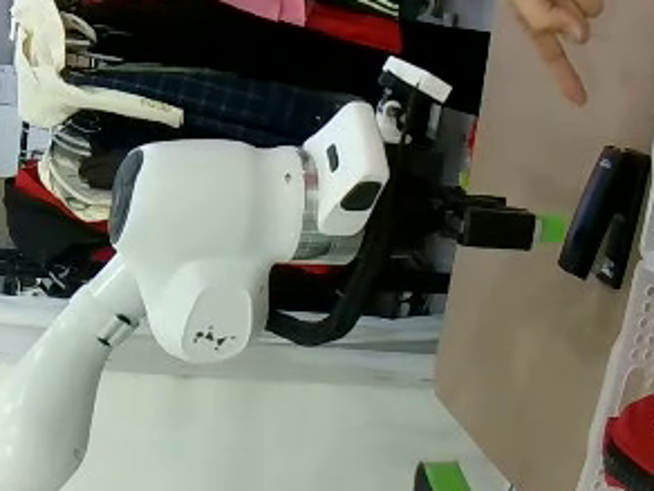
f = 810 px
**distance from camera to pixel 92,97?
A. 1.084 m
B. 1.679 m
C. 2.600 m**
B

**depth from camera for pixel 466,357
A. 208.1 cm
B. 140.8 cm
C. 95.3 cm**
C

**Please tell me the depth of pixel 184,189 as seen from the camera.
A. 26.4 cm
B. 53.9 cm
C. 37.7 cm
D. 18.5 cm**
B

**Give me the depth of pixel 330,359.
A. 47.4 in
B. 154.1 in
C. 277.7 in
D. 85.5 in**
D

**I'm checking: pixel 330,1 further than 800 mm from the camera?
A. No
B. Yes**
B

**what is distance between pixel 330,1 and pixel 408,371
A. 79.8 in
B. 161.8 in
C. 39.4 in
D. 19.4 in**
C

